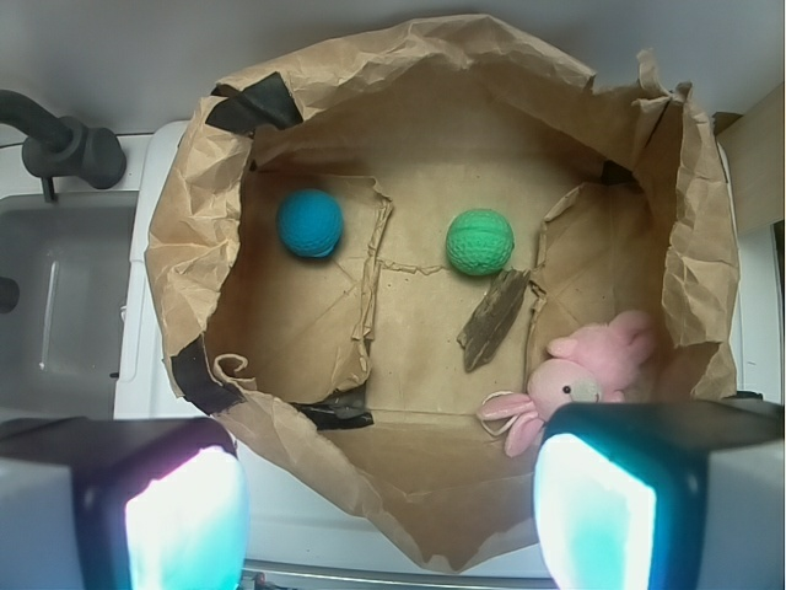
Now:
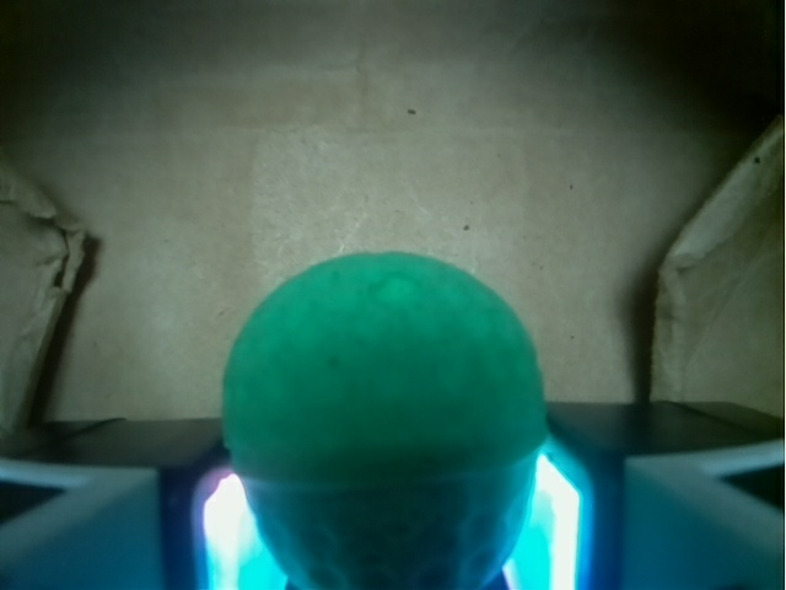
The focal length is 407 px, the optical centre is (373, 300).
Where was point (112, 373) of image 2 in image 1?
[395, 239]
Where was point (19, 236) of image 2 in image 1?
[371, 200]
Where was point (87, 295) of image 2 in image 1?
[388, 218]
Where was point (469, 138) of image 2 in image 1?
[499, 180]
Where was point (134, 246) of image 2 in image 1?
[401, 206]
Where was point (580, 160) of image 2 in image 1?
[533, 189]
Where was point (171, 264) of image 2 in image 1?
[411, 211]
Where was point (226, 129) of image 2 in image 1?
[428, 174]
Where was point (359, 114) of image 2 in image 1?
[467, 171]
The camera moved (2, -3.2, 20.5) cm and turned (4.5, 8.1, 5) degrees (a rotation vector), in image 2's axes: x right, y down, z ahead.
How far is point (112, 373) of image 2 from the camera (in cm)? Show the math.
Match in image 1: (395, 239)
Lens distortion: too large to triangulate
Estimated depth ≈ 7.0 cm
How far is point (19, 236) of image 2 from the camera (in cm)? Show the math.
Match in image 1: (371, 200)
Lens distortion: too large to triangulate
Estimated depth ≈ 6.9 cm
